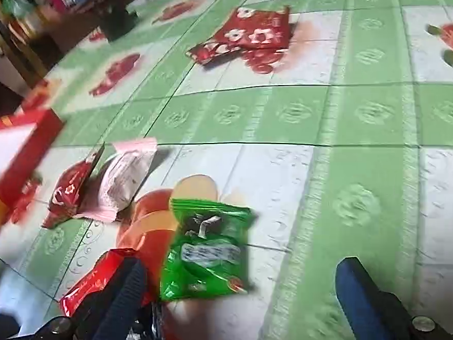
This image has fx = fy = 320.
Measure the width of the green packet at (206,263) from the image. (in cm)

I'd say 3.7 centimeters.

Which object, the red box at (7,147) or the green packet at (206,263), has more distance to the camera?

Probably the red box.

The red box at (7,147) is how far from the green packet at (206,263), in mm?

Around 391 millimeters.

